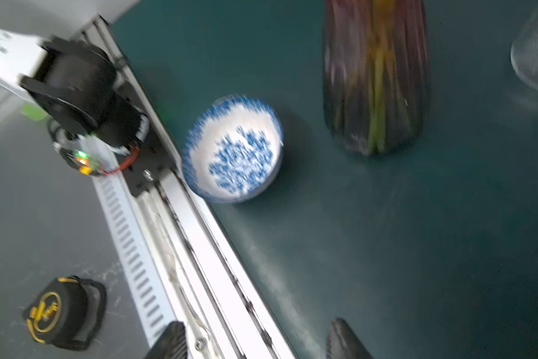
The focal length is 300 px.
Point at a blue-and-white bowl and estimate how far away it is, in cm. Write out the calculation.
Pixel: (231, 148)
Endpoints: (220, 203), (246, 97)
Span in pixels = √((246 − 220)² + (203 − 97)²) = 109 px
Physical span ≈ 12.3 cm
Depth = focal length × physical span / span in pixels = 300 × 12.3 / 109 = 33.9 cm
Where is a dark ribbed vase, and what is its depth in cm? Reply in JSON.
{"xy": [375, 41], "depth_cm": 24.3}
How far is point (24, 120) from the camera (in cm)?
60.9
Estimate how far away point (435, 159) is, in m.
0.32
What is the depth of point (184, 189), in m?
0.41
